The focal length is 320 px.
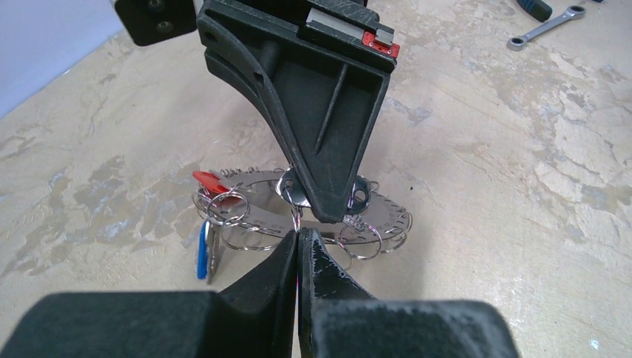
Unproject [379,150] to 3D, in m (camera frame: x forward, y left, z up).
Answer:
(0.310, -0.057, 0.030)

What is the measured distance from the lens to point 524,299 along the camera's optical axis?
0.222 meters

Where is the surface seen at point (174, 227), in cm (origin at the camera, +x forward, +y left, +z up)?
(27.3, 12.6, -3.9)

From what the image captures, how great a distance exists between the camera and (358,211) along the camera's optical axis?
0.558 ft

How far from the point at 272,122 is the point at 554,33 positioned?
0.427 m

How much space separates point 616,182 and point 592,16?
0.288 m

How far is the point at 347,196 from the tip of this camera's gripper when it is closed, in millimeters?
31

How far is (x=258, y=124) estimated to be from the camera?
1.118 feet

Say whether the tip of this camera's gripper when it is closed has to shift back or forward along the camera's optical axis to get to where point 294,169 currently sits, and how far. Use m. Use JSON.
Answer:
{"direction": "forward", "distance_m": 0.021}

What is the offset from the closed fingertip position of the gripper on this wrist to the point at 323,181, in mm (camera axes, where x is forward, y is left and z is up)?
(14, -9, 24)

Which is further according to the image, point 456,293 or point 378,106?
point 456,293

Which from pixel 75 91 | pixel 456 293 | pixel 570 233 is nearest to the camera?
pixel 456 293

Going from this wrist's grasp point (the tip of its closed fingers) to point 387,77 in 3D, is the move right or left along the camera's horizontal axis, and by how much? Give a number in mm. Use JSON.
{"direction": "right", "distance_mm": 42}

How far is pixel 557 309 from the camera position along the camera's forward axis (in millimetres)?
216

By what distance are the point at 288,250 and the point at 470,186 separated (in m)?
0.219

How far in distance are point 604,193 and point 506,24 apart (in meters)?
0.272

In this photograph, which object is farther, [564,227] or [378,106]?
[564,227]

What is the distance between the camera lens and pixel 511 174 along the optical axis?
283 millimetres

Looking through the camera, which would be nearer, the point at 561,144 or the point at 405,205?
the point at 405,205

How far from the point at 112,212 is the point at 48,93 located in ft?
0.778

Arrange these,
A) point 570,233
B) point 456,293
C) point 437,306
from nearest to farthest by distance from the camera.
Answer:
point 437,306
point 456,293
point 570,233

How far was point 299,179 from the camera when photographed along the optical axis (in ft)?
0.545

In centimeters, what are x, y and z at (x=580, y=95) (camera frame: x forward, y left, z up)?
(33.7, -27.6, 9.2)

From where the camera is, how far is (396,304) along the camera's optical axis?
0.034 m

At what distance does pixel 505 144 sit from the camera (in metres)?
0.304

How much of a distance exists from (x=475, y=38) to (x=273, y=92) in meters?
0.364

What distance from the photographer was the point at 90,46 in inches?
18.49
